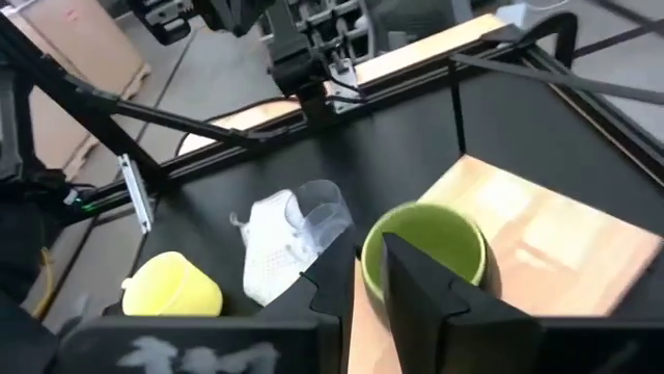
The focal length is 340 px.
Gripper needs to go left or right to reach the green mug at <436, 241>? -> right
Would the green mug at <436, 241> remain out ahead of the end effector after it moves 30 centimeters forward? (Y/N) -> N
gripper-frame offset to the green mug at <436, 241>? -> 7.1 centimeters to the right, 7.6 centimeters down and 13.7 centimeters forward
